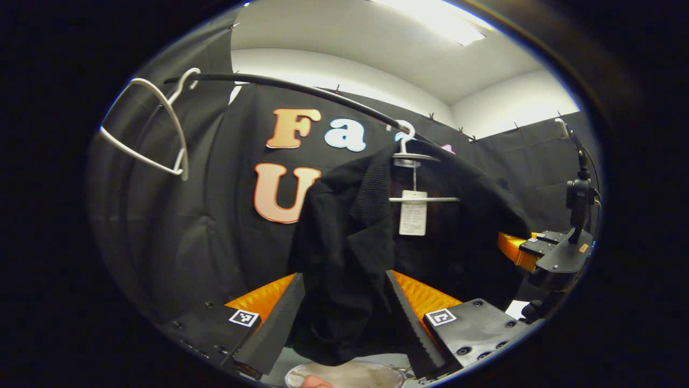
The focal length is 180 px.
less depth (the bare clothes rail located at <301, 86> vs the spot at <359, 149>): the bare clothes rail located at <301, 86>
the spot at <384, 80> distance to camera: 157 cm
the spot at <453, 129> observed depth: 110 cm
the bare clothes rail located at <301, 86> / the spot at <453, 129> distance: 137 cm
